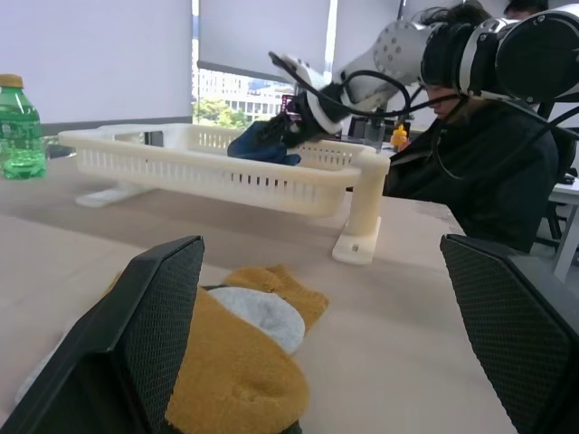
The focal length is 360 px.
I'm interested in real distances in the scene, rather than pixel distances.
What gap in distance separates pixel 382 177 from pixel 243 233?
0.168 m

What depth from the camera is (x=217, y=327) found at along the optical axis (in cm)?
21.3

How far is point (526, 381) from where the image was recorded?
6.6 centimetres

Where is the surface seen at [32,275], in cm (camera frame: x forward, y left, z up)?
(29.9, 22.0, -4.9)

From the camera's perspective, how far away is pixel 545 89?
0.282 meters

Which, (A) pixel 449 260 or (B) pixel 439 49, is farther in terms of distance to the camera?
(B) pixel 439 49

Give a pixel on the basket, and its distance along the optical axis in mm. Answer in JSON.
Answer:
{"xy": [208, 165], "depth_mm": 339}

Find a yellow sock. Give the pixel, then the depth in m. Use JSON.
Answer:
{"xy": [237, 370], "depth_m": 0.187}

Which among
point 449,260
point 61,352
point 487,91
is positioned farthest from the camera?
point 487,91

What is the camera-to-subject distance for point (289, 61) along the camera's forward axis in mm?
386

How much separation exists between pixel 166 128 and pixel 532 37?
49.1cm

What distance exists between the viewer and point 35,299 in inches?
10.54

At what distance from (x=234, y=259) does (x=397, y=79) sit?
9.90 inches

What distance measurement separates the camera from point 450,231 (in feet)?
1.544

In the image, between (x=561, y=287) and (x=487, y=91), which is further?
(x=487, y=91)

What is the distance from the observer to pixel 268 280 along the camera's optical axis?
11.76 inches

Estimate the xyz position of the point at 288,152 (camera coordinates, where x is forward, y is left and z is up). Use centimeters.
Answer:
(54.7, 0.3, 10.1)

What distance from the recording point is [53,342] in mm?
225

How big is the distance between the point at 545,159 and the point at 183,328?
0.911 metres

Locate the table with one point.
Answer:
(412, 235)
